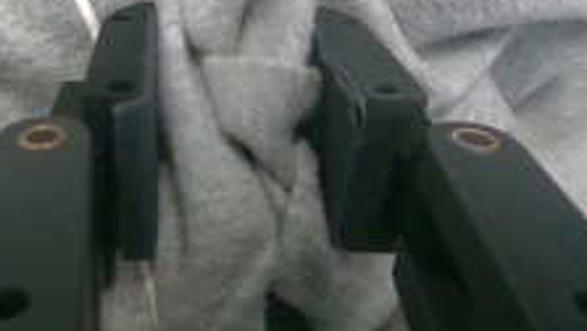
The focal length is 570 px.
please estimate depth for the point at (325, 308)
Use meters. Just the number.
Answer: 0.100
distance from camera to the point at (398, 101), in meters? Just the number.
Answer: 0.085
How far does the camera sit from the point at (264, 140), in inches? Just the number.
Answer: 3.8
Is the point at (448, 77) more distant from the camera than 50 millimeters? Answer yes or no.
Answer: yes
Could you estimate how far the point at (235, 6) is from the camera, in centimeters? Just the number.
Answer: 10.0
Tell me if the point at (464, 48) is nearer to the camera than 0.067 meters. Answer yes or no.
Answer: no
